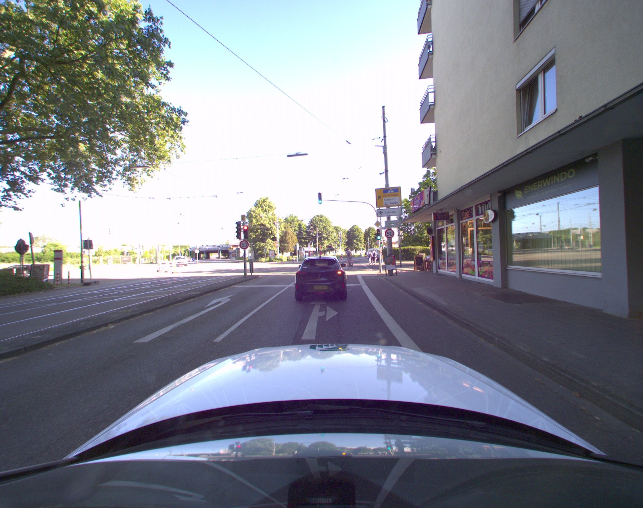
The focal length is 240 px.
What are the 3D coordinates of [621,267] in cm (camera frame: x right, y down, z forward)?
(537, 27, 438)

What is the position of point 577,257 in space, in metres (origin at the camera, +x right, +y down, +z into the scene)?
(6.25, 0.13, 5.97)

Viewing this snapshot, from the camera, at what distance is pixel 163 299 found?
7.71m

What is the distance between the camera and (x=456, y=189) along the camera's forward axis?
7717mm

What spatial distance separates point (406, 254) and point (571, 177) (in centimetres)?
2932

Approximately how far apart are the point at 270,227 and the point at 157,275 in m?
35.1

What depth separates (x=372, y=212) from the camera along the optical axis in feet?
49.4

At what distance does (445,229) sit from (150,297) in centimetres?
1484

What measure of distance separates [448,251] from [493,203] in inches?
187

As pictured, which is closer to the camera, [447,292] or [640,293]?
[640,293]

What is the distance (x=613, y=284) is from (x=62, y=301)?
15.8 m

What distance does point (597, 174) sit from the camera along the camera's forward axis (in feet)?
15.4

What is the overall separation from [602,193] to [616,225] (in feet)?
2.23

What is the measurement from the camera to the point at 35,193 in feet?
52.7

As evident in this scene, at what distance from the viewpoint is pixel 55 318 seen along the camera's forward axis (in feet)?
20.0

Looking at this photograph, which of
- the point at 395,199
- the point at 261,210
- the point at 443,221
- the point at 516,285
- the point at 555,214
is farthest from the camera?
the point at 261,210

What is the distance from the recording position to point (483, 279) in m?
9.13

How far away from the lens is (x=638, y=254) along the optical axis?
4.35m

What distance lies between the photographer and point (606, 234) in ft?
15.1

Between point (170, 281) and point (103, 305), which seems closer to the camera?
point (103, 305)

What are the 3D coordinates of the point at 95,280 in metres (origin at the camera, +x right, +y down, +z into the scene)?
(-17.63, 2.13, 18.42)

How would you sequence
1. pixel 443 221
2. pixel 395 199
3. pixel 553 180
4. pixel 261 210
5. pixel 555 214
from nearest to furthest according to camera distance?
1. pixel 553 180
2. pixel 555 214
3. pixel 443 221
4. pixel 395 199
5. pixel 261 210

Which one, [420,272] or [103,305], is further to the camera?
[420,272]
